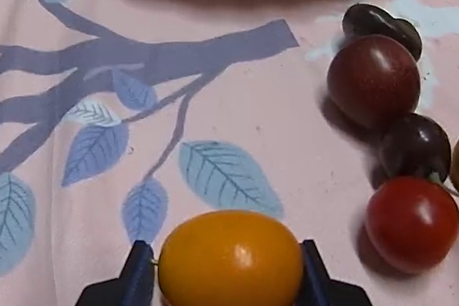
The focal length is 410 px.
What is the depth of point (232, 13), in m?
0.211
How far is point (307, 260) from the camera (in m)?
0.110
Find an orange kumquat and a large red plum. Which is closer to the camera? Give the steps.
Orange kumquat: at (229, 281), depth ≈ 10.0 cm
Large red plum: at (373, 80), depth ≈ 14.0 cm
Depths: 10.0 < 14.0
Answer: orange kumquat
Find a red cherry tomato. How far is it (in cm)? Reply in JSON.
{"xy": [413, 224], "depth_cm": 10.9}
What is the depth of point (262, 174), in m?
0.150
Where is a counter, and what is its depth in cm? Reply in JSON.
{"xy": [156, 123], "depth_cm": 16.5}
